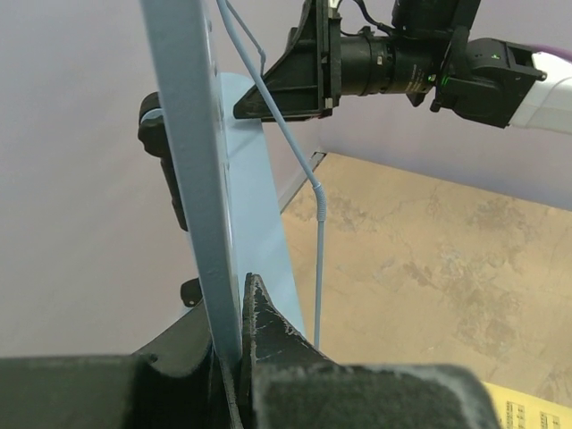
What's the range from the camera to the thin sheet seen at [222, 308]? 7.6 centimeters.
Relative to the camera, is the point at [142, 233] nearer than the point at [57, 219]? No.
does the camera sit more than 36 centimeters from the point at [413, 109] Yes.
